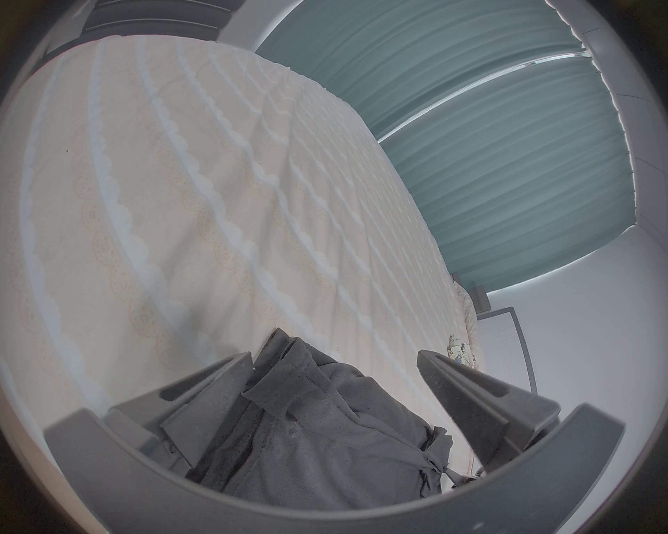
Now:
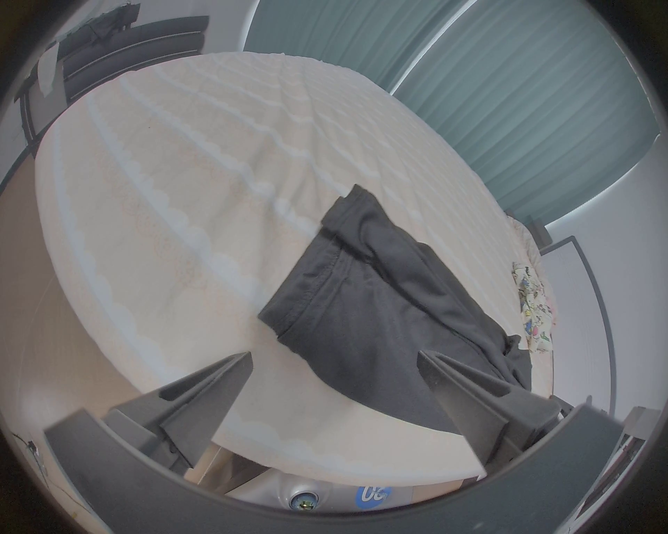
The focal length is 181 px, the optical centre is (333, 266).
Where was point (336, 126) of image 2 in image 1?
[307, 187]
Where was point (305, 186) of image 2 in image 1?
[236, 303]
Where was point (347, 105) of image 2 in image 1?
[331, 154]
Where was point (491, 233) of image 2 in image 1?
[436, 310]
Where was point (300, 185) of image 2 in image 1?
[229, 302]
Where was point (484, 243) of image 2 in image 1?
[427, 326]
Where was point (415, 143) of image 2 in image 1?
[388, 209]
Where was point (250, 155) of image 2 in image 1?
[172, 240]
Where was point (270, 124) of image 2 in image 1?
[218, 179]
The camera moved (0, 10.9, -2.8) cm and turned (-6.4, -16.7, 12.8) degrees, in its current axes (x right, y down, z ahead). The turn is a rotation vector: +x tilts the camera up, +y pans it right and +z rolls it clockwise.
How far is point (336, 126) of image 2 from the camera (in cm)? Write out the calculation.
Same point in image 1: (307, 187)
Lens distortion: too large to triangulate
Depth by eye ≈ 27.0 cm
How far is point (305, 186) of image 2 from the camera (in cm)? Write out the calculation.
Same point in image 1: (236, 303)
Lens distortion: too large to triangulate
Depth by eye ≈ 17.8 cm
